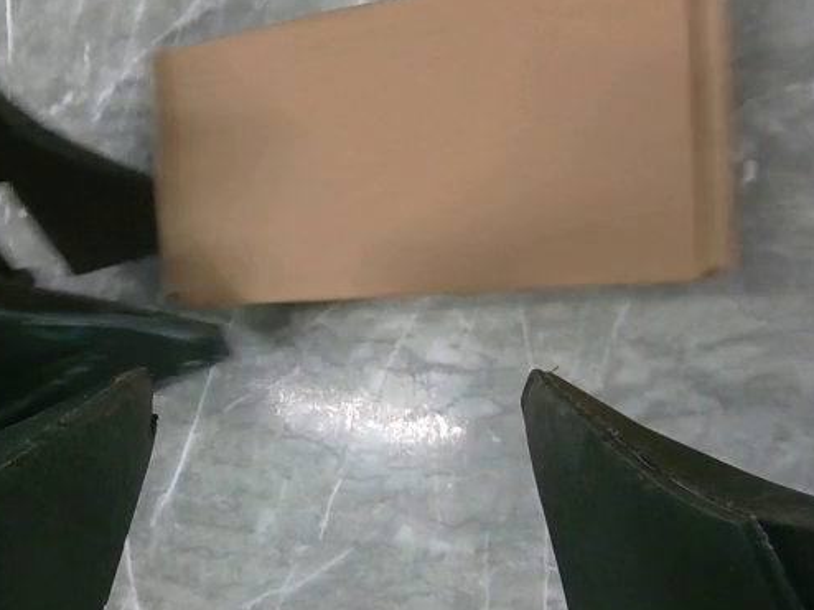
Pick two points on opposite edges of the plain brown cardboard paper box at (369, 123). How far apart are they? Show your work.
Actual size ~ 17.8 cm
Edges: (158, 135), (729, 104)
Size in the image = sqrt((729 - 158)**2 + (135 - 104)**2) = 572 px
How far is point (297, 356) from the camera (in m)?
0.28
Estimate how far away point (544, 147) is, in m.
0.18
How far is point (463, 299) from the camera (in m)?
0.25
